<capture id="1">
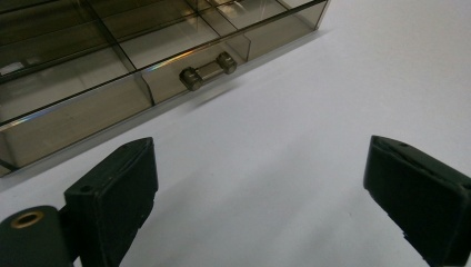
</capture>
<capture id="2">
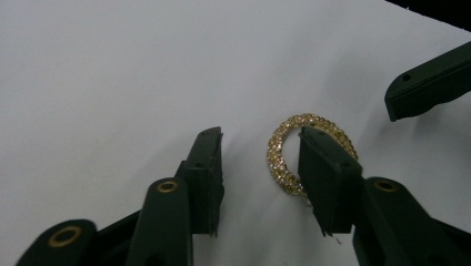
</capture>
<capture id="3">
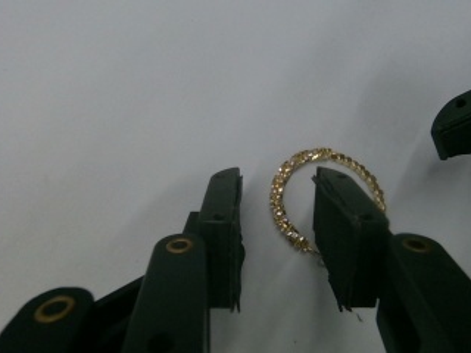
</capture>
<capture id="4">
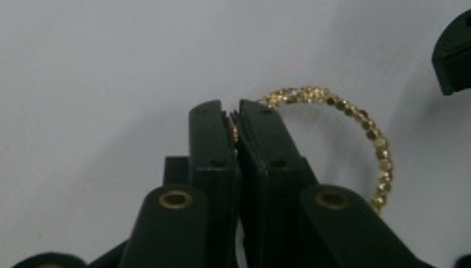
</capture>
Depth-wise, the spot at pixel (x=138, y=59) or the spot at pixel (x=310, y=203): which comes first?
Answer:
The spot at pixel (x=310, y=203).
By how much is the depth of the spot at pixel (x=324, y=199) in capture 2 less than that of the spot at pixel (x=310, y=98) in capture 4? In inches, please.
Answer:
1.9 inches.
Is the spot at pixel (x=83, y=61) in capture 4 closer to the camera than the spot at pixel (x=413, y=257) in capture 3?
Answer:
No.
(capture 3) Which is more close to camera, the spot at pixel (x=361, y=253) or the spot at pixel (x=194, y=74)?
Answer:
The spot at pixel (x=361, y=253).
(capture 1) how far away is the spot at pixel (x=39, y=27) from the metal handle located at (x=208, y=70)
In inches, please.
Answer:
~5.2 inches.
